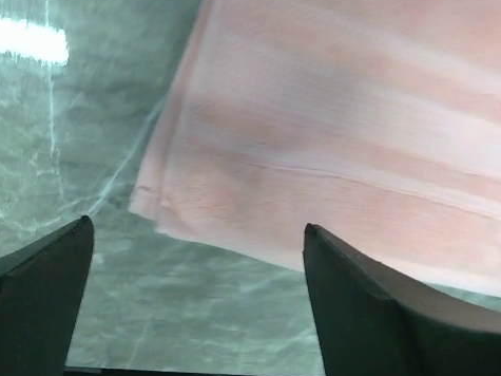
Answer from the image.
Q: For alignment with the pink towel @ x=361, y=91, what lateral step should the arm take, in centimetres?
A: 7.8 right
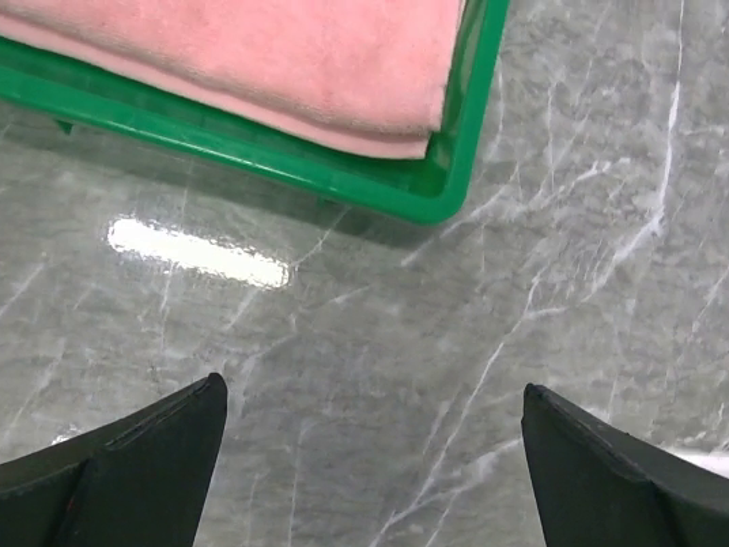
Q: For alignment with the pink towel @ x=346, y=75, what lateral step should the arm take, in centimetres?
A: 2.0 left
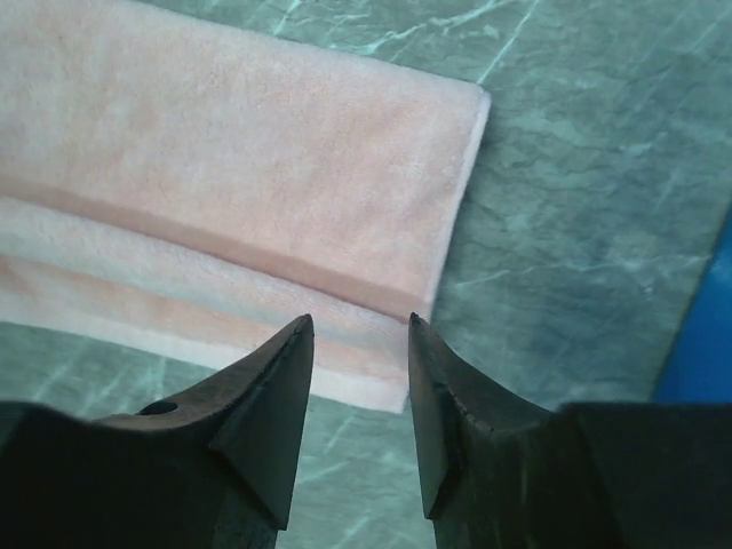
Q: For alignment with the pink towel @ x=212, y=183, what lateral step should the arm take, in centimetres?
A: 8.3 left
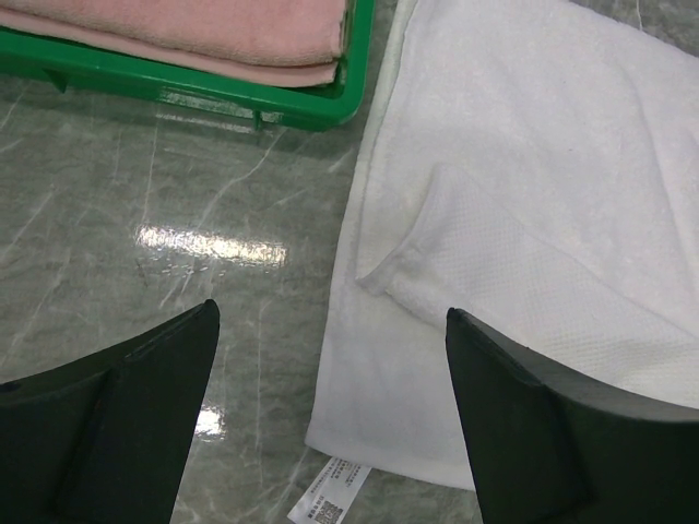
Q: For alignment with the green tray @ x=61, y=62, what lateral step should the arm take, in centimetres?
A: 15.1 left
